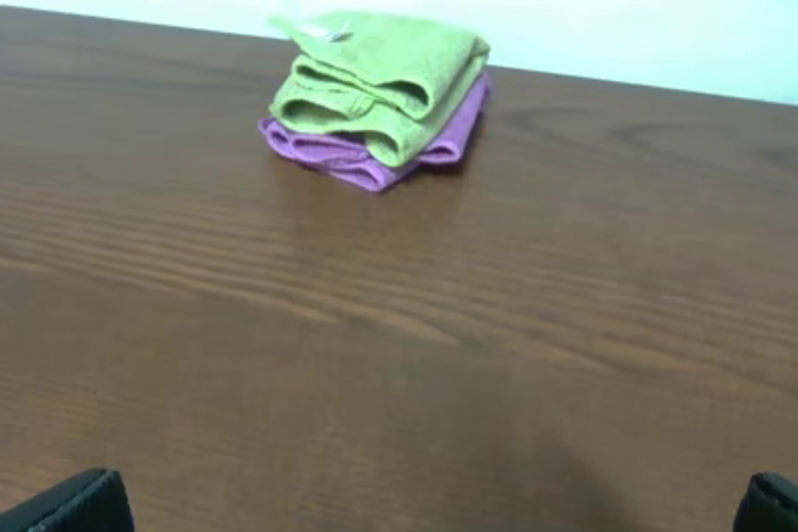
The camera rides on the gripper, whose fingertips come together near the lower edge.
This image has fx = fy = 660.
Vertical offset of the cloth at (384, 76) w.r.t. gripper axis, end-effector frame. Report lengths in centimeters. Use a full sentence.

Measured in the wrist cam image, the cloth at (384, 76)'s vertical distance from the end effector's aim line is 0.2 centimetres up.

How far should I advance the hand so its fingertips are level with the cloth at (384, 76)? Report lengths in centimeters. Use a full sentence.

For the fingertips to be even with the cloth at (384, 76), the arm must advance 34.9 centimetres.

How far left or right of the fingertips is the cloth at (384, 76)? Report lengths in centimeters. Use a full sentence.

The sideways correction needed to align the end effector with the cloth at (384, 76) is 2.6 centimetres left.

